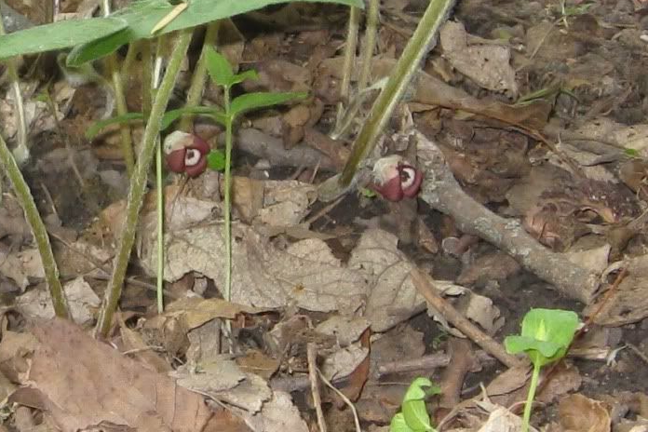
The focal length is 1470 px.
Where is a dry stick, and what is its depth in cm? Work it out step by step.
Position in the image: (498, 227)
Endpoints: (412, 134), (590, 300)
Apparent size = sqrt((590 - 412)**2 + (300 - 134)**2) = 243 px
Physical size ~ 11.4 cm
Depth = focal length * physical size / apparent size = 1470 * 11.4 / 243 = 69.0 cm
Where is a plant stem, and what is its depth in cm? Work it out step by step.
Position in the image: (141, 183)
Endpoints: (101, 335), (182, 32)
Apparent size = sqrt((182 - 101)**2 + (335 - 32)**2) = 314 px
Physical size ~ 13.0 cm
Depth = focal length * physical size / apparent size = 1470 * 13.0 / 314 = 60.9 cm
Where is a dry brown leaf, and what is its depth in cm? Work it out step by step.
Position in the image: (268, 269)
Endpoints: (167, 248), (365, 290)
Apparent size = sqrt((365 - 167)**2 + (290 - 248)**2) = 202 px
Physical size ~ 9.5 cm
Depth = focal length * physical size / apparent size = 1470 * 9.5 / 202 = 69.1 cm
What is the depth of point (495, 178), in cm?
73.2
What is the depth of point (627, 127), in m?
0.751
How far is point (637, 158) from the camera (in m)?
0.725
